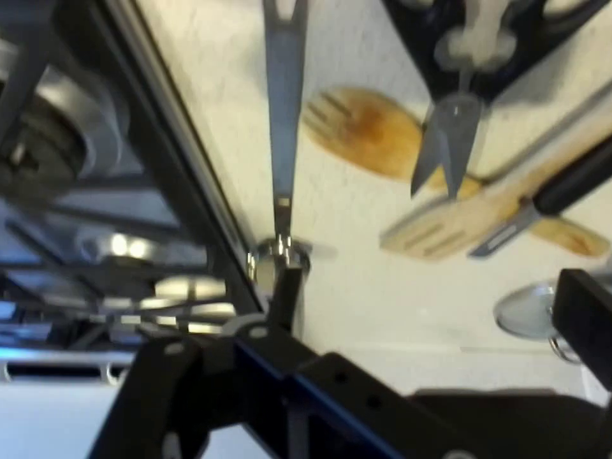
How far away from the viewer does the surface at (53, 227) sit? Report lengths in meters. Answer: The surface at (53, 227) sits about 0.388 m away.
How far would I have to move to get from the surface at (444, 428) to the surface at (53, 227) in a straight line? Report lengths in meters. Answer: 0.387 m or so.
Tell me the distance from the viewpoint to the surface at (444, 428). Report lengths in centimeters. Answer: Roughly 7.4 cm from the viewpoint.
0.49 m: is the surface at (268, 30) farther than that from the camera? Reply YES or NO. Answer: NO
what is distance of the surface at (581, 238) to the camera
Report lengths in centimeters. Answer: 38.0 cm from the camera.
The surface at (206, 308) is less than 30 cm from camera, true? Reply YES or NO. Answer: NO
